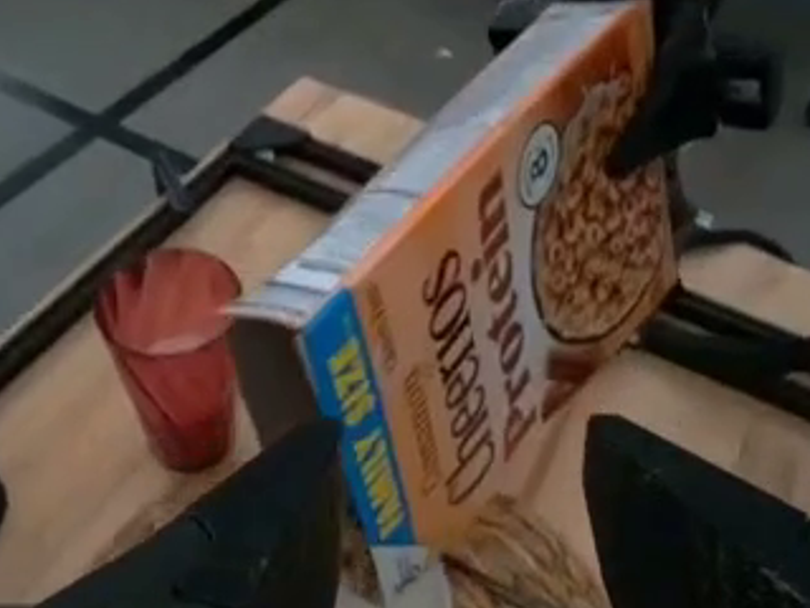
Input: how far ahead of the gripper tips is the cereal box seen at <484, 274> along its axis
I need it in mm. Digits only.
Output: 268
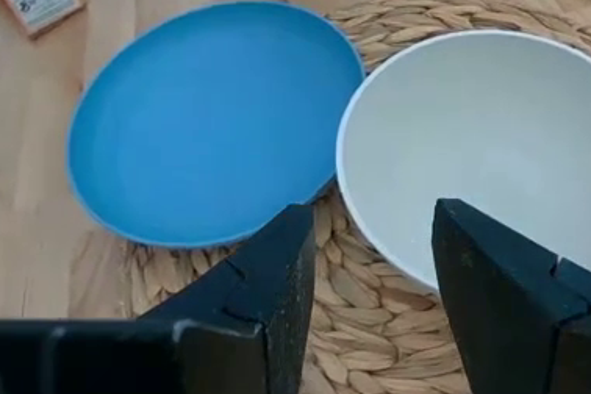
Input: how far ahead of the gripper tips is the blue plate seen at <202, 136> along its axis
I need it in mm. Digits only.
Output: 228
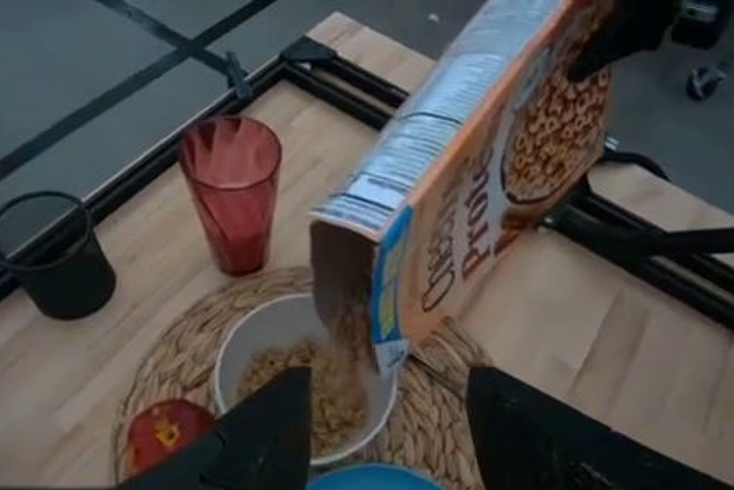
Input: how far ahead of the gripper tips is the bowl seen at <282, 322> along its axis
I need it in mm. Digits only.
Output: 355
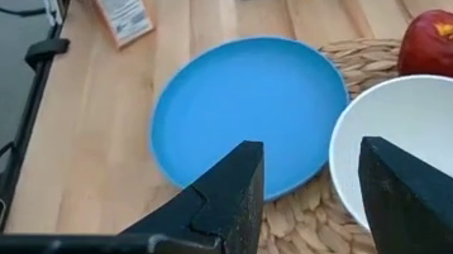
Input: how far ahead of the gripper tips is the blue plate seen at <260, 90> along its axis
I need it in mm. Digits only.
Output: 319
